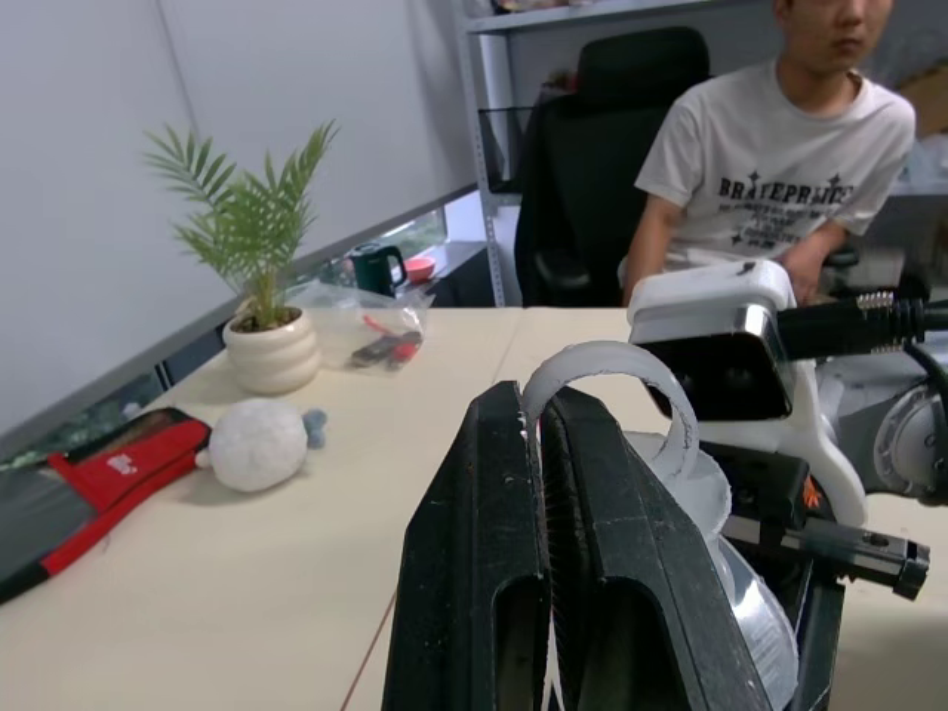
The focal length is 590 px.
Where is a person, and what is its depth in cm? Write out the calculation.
Pixel: (784, 147)
Endpoints: (651, 152), (910, 152)
Size in pixels = 910 - 651 = 259 px
Real size ≈ 45.9 cm
Depth = focal length * real size / size in pixels = 590 * 45.9 / 259 = 104.6 cm
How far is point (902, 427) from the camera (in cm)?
23.4
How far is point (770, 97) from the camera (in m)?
1.04
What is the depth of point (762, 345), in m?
0.16
